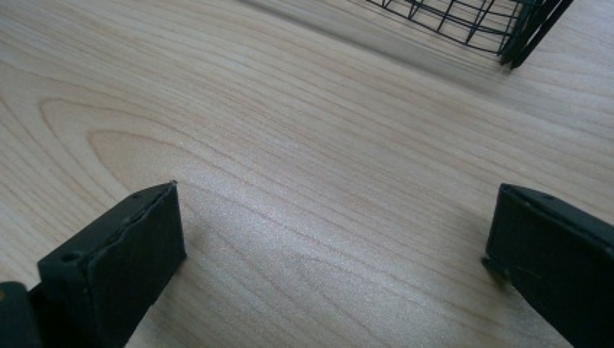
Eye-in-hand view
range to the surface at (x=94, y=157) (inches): 4.3
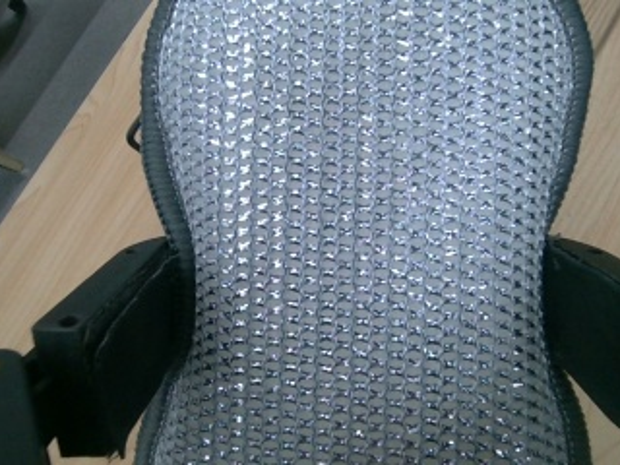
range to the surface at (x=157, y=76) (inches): 3.2
